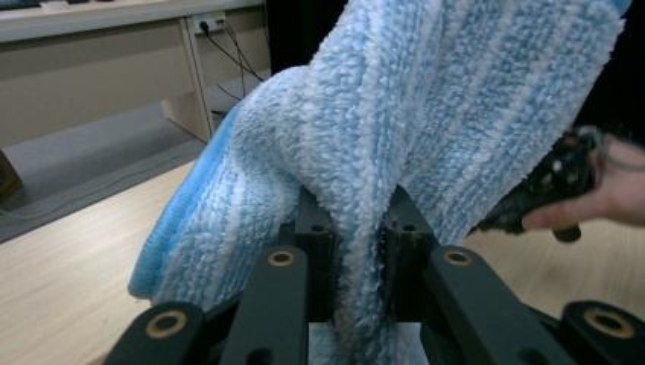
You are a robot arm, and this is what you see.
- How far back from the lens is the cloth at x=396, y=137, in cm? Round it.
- 9 cm
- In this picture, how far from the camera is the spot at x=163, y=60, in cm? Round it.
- 148 cm
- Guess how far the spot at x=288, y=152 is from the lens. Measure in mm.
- 95 mm
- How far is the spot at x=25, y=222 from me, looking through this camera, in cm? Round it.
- 133 cm
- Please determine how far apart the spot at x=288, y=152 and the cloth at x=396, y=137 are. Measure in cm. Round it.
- 3 cm
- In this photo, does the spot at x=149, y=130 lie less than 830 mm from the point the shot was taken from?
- no
